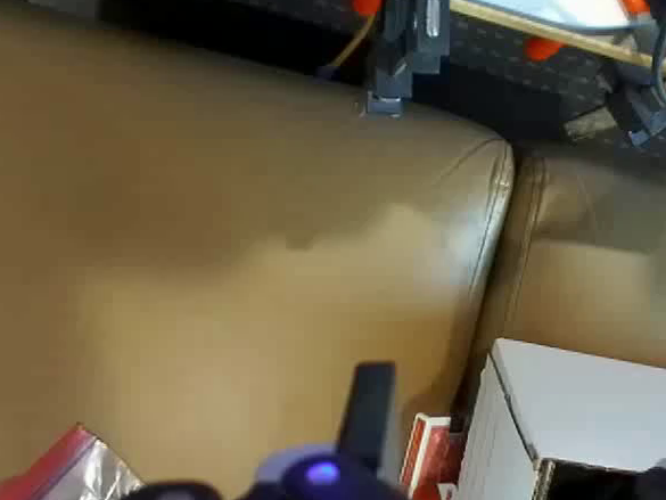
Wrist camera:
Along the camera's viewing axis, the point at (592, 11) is 0.548 meters out.
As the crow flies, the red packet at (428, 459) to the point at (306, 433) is 0.118 meters.
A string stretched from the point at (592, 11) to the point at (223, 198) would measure 0.353 meters.
